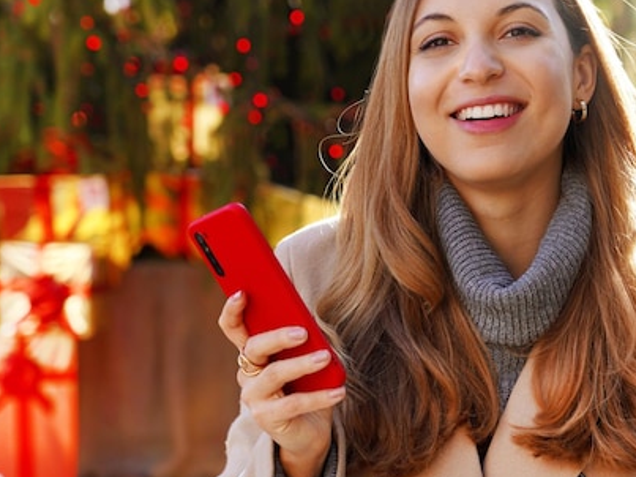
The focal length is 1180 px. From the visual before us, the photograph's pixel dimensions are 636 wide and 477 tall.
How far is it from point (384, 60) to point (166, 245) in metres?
2.96

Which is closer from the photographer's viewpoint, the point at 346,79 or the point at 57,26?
the point at 57,26

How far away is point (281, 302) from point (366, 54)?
11.8ft

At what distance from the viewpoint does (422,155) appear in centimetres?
201

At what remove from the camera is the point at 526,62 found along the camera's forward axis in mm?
1834

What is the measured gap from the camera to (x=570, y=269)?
6.11ft

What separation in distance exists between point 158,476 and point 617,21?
254 cm

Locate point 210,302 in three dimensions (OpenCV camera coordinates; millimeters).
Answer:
(-434, 258, 4794)

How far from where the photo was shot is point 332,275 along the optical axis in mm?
2001

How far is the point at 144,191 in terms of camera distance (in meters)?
4.55

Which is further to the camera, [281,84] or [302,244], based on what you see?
[281,84]

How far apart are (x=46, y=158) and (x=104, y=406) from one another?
1.11 meters

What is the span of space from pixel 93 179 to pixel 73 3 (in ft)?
2.38

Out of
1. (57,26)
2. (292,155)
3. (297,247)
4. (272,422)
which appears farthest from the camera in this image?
(292,155)

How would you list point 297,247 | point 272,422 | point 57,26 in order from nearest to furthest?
1. point 272,422
2. point 297,247
3. point 57,26

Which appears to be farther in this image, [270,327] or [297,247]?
[297,247]

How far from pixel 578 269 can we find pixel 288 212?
8.79 feet

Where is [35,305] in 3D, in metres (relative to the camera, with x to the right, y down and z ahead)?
(-1.04, 0.25, 4.40)

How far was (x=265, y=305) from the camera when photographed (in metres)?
1.59

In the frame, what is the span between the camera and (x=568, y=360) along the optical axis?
1.83 metres

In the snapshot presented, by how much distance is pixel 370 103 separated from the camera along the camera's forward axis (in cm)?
203

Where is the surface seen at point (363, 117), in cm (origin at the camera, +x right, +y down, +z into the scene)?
(8, -21, 207)

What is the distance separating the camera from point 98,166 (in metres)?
4.44
